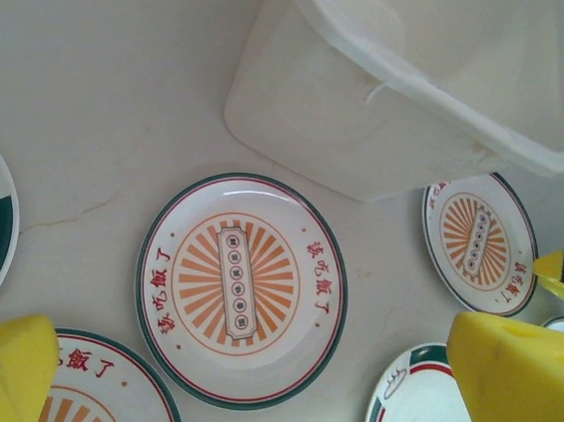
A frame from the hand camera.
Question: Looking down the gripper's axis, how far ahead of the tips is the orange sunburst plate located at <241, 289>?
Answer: 7.2 inches.

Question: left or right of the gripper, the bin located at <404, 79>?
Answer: Right.

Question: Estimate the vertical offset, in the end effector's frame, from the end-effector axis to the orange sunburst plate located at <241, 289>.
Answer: Down 5.5 inches.

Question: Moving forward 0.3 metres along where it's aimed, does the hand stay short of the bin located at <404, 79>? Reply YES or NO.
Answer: NO.

